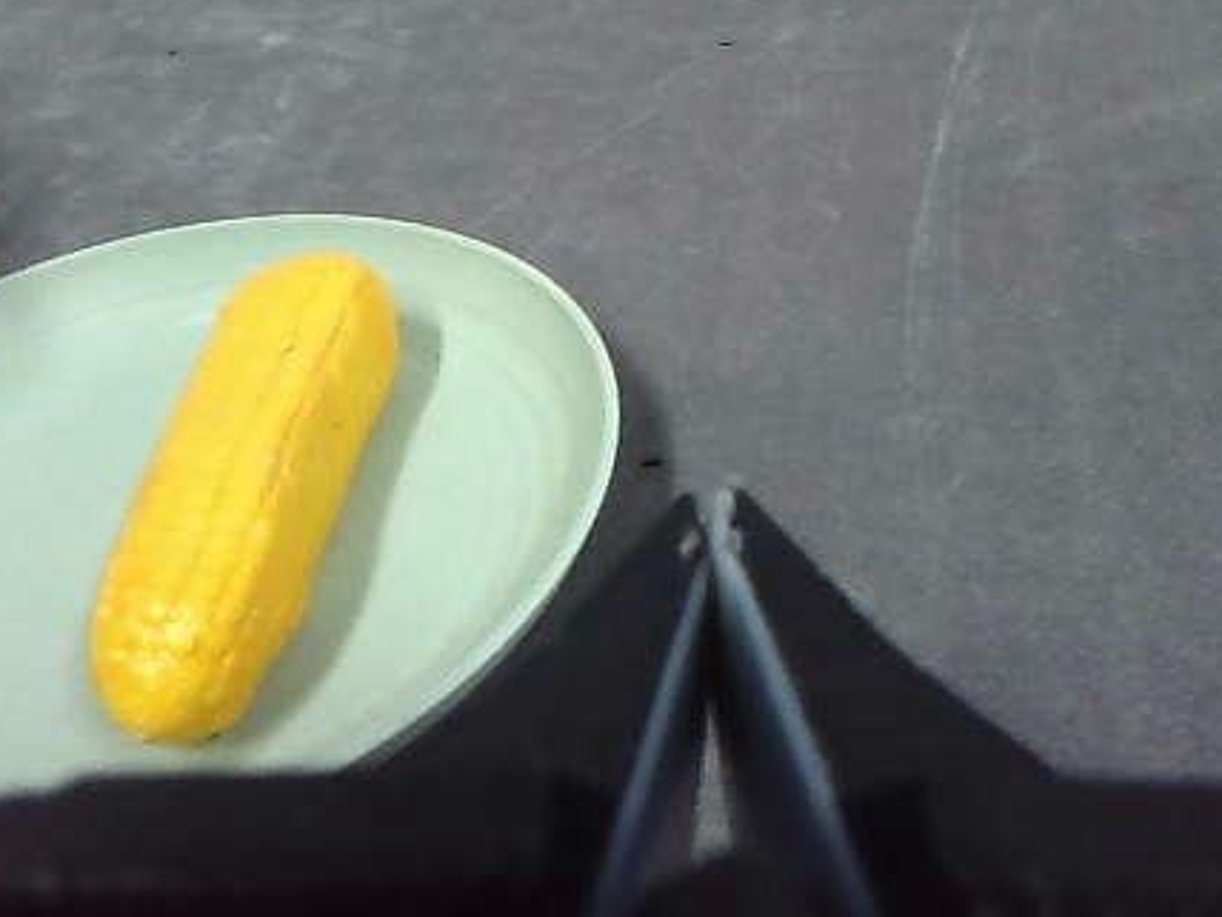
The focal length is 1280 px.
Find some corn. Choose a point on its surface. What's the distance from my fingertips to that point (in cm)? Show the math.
Where the fingertips would meet: at (712, 525), depth ≈ 13.4 cm
Corn: at (212, 572), depth ≈ 23.8 cm
Forward = object depth − fingertip depth = 23.8 − 13.4 = 10.4 cm
Right of the fingertips ≈ -9.2 cm
Down from the fingertips ≈ 2.9 cm
Straight-line distance = √(forward² + right² + down²) = √(10.4² + (-9.2)² + 2.9²) = 14.2 cm
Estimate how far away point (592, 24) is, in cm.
53.0
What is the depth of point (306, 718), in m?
0.251
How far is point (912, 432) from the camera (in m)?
0.316
